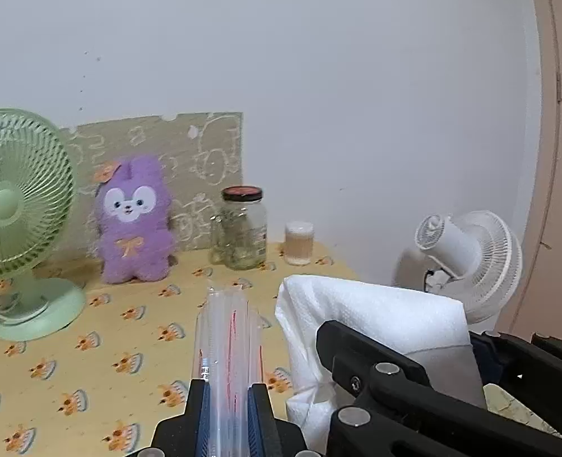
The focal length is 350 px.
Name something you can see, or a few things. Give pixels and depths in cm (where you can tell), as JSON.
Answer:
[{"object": "clear bag", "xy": [230, 359]}, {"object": "yellow patterned tablecloth", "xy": [41, 391], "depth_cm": 29.3}, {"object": "lidded glass jar", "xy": [243, 226]}, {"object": "small cloudy cup", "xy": [298, 243], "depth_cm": 64.5}]

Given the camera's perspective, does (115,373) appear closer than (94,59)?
Yes

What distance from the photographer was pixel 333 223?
2.625 feet

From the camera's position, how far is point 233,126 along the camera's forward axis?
65.3cm

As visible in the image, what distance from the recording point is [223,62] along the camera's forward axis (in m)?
0.606

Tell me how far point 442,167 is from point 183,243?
0.703 meters

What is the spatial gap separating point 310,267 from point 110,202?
0.382 m

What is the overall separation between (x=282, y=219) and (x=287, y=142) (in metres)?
0.168

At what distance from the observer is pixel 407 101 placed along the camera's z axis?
77.4cm

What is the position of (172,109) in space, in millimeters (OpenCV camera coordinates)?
(-192, -230, 599)

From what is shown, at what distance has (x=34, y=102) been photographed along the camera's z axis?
0.489 m

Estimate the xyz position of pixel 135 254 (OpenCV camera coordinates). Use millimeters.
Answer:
(-241, 38, 537)

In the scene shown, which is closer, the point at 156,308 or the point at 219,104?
the point at 156,308

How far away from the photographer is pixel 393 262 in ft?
2.981

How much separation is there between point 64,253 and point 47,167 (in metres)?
0.319

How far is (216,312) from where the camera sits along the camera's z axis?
0.470 feet

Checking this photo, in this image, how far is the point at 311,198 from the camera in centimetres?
76.2

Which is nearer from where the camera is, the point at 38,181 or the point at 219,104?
the point at 38,181
